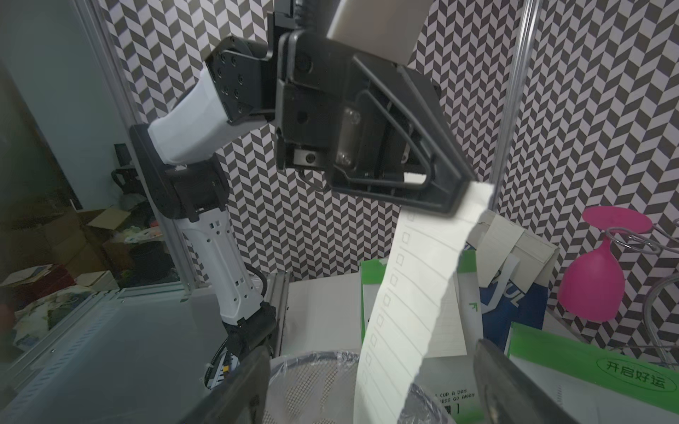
1. What is the two-direction offset between the gripper axis and the point at pixel (x=411, y=293)? A rough figure will do.
The move is 21 mm right and 15 mm up.
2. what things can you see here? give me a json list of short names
["robot arm", "black gripper", "white paper strip", "mesh basket", "pink hairdryer-like object", "green and white boxes", "cardboard boxes", "patterned partition"]
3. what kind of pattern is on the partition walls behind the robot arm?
a zigzag chevron pattern in grey, white and black
4. Project the fingertip-to-point at pixel (x=411, y=293) vector onto the approach axis: how long is it? A rough figure will do.
I'd say 17 mm.
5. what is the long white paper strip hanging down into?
a round mesh basket
